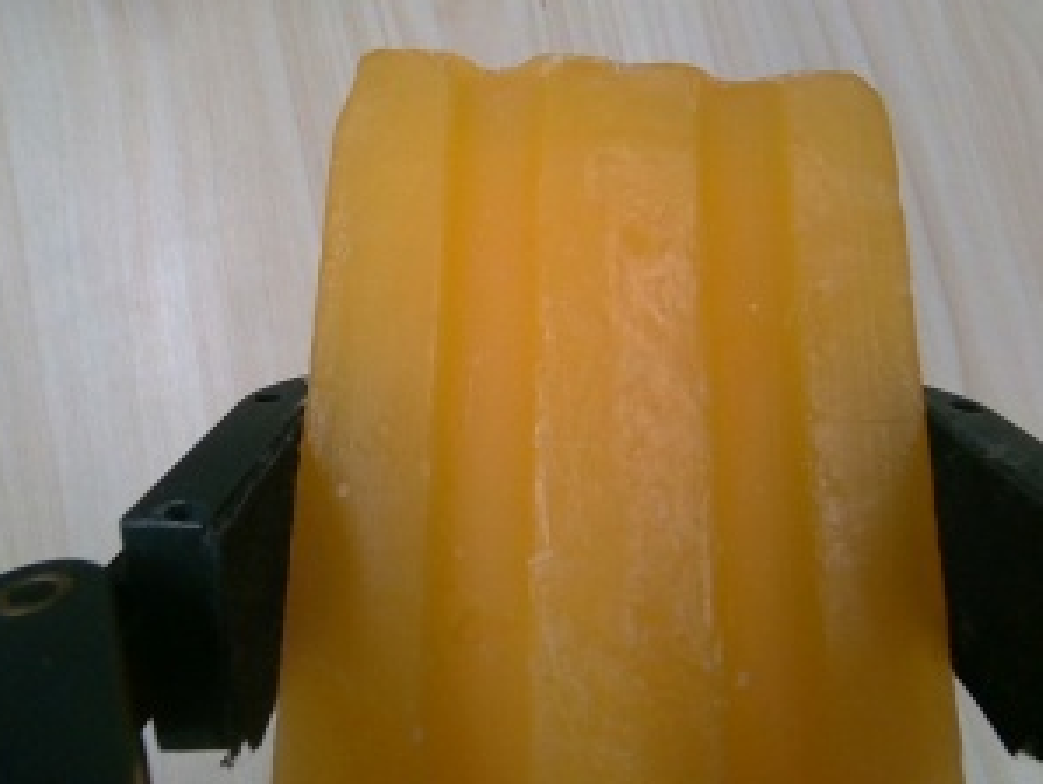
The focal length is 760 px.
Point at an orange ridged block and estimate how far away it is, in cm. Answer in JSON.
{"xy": [617, 561], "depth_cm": 7.4}
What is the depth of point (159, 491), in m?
0.07
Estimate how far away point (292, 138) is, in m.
0.23
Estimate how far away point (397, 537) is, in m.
0.07
